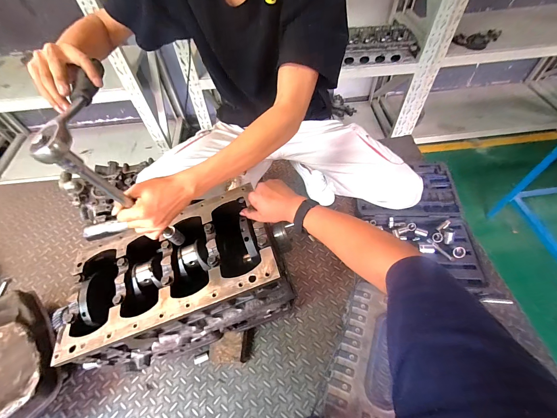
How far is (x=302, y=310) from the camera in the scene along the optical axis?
2.786ft

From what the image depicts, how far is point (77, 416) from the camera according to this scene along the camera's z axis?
2.298 feet

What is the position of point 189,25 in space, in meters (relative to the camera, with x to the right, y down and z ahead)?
(-0.192, -0.396, 0.573)

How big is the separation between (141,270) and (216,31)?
1.787 ft

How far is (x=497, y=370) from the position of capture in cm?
20.1

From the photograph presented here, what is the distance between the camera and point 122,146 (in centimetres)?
196.1

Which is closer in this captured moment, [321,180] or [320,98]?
[320,98]

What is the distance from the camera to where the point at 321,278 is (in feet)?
3.000

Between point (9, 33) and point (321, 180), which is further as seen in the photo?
point (9, 33)

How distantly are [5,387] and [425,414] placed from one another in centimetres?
84.7

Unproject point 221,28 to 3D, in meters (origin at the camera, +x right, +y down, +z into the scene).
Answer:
(-0.121, -0.388, 0.569)

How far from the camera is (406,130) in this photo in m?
1.830

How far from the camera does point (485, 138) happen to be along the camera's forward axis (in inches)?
75.38

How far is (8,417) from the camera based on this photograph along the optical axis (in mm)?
547

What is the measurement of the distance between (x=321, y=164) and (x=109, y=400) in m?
0.905

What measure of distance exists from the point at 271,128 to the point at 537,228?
62.69 inches

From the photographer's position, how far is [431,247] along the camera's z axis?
881mm

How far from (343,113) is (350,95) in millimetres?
146

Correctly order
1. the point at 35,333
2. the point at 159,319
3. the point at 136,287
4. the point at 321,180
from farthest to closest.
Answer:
the point at 321,180
the point at 35,333
the point at 136,287
the point at 159,319

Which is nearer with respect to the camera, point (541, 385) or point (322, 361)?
point (541, 385)

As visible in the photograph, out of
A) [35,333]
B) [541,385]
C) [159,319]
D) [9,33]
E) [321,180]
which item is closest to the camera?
[541,385]

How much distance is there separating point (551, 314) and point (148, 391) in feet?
5.677

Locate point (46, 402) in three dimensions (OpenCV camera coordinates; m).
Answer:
(-0.518, 0.432, 0.592)
